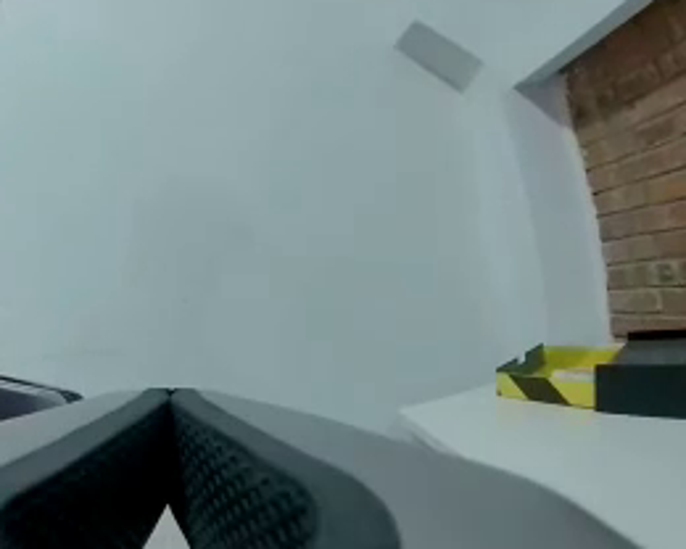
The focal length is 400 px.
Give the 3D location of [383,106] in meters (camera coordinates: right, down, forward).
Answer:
(0.132, -0.452, 1.085)

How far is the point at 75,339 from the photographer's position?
0.839 metres

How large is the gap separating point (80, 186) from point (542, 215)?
1177 millimetres

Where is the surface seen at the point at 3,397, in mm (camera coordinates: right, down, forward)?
(-161, 71, 150)

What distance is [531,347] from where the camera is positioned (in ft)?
3.573

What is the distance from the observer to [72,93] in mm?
837

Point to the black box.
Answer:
(674, 376)

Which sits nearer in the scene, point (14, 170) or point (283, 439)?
point (283, 439)

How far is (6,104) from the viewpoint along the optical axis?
2.543 feet

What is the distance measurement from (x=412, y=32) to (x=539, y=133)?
0.421 m

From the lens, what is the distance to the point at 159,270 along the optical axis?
0.904 m

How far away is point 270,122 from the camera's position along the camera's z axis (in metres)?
0.993

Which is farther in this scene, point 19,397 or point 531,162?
point 531,162

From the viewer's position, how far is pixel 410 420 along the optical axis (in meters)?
0.789

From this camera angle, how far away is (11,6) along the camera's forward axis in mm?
769

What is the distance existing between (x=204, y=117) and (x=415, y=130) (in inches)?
22.88

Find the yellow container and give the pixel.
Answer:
[555,373]

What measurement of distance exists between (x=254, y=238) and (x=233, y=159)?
213 mm

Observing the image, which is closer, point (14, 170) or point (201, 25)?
point (14, 170)
